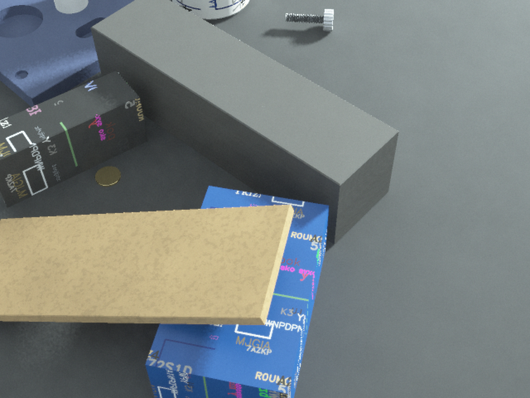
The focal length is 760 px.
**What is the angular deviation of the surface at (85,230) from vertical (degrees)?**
About 72°

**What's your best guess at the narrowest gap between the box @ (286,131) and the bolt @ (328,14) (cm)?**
About 9.6 cm

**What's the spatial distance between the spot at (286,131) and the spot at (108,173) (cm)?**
About 14.9 cm

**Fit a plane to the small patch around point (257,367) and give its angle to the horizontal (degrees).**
About 0°

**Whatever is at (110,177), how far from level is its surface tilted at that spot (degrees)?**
About 0°

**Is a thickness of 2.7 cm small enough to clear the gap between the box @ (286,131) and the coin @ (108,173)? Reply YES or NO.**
YES

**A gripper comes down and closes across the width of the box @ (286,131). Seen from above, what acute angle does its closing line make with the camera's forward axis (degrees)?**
About 42°

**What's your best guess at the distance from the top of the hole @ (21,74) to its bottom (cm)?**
About 0.3 cm

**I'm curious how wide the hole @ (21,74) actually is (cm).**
About 1.1 cm

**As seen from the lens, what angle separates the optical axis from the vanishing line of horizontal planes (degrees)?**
About 50°

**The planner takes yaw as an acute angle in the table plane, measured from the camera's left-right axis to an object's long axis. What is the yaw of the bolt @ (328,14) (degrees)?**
About 7°

